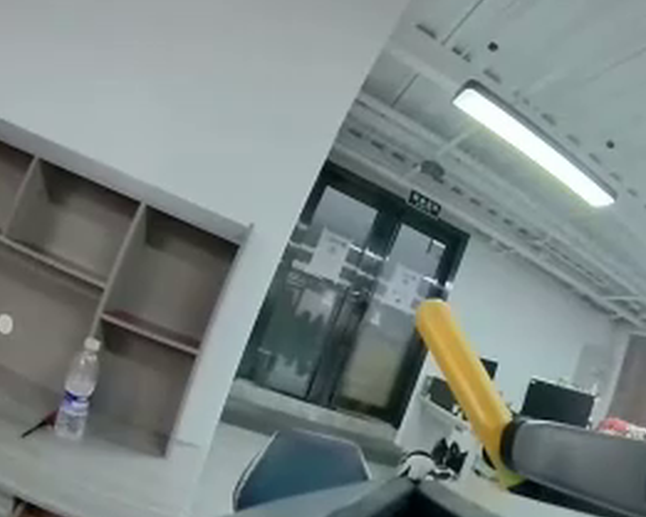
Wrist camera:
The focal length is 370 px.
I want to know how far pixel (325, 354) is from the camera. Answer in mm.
3634 mm.

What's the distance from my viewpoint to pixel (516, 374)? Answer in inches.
152.9 in.

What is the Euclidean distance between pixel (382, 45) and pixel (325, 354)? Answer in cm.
299.6 cm.

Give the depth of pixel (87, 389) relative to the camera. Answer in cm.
72.3 cm.

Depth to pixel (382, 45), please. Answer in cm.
112.9 cm.

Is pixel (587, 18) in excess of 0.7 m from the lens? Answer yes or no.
Yes.

